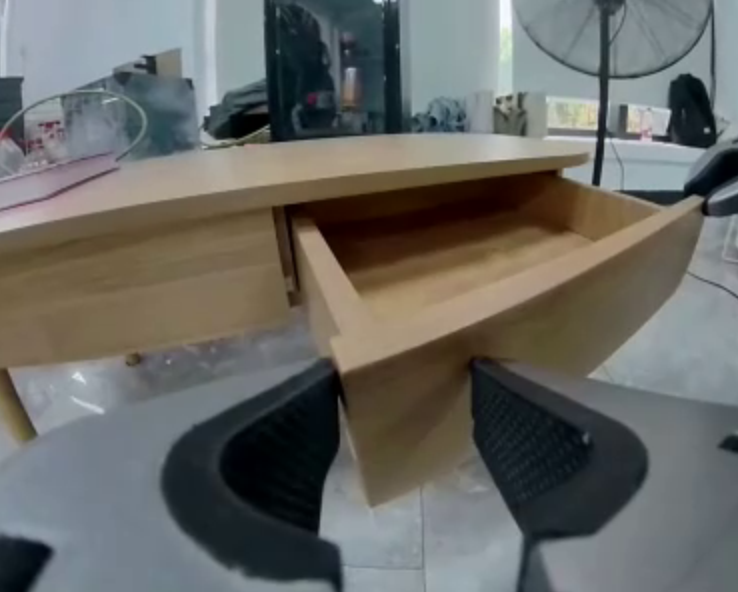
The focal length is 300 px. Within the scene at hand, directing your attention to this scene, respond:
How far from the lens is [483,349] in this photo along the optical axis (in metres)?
0.119

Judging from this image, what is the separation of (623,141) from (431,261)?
6.577ft

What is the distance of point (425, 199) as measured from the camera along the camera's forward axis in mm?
356

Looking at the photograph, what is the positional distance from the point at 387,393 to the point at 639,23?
4.624 ft

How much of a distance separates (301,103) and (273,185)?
0.709 m

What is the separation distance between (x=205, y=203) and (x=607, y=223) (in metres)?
0.367

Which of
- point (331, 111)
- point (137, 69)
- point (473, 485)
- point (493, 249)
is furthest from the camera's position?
point (137, 69)

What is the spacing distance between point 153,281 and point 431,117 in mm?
1438

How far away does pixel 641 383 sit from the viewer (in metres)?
0.492

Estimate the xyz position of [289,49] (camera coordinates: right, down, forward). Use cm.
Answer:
(-23.8, -64.2, 62.6)

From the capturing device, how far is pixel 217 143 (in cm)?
109.3

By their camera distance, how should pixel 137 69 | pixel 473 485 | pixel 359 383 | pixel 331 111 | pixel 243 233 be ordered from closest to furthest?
pixel 359 383, pixel 243 233, pixel 473 485, pixel 331 111, pixel 137 69

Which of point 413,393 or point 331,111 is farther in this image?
point 331,111

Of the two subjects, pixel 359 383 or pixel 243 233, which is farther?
pixel 243 233

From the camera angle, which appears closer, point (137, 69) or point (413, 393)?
point (413, 393)

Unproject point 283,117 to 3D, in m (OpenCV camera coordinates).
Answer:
(-0.254, -0.482, 0.730)

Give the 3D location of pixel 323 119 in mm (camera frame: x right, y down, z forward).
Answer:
(-137, -473, 725)

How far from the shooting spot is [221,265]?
0.710ft

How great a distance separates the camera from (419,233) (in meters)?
0.301

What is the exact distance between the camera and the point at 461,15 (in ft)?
3.755

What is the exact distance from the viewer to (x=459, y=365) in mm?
120

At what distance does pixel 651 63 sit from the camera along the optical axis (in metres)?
0.578

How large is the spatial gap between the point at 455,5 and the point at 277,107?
1356mm
